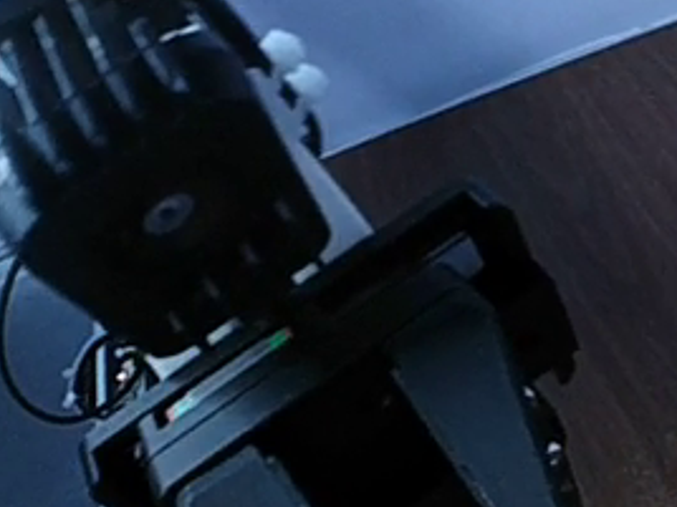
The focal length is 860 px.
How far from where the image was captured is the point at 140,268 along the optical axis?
4.37 inches

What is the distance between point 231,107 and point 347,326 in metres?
0.066

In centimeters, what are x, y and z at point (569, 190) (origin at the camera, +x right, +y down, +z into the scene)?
(17.1, -4.7, 62.0)

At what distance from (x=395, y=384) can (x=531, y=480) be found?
0.035 m

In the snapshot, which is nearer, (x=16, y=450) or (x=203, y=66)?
(x=203, y=66)

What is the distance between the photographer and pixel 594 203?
0.604 meters

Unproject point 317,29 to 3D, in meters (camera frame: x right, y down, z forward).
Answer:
(-0.021, -0.191, 0.719)

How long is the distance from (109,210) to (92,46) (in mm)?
19

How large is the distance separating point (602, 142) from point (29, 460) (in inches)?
20.15

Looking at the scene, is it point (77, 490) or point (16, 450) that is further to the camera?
point (16, 450)

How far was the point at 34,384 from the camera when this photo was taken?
0.681 m

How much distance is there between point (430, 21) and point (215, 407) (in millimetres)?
631

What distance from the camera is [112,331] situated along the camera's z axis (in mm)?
120

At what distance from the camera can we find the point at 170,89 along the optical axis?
92 millimetres

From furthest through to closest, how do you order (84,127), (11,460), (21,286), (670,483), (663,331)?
(21,286), (11,460), (663,331), (670,483), (84,127)

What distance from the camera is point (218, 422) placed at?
15.3 centimetres

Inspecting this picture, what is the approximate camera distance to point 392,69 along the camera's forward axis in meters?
0.758

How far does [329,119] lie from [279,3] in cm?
12.8

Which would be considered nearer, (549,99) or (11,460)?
(11,460)

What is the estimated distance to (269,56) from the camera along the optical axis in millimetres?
135

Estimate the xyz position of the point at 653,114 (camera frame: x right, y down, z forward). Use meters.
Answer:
(0.248, -0.110, 0.641)

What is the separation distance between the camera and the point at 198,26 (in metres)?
0.098

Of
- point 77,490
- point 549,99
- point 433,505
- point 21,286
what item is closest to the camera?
point 433,505
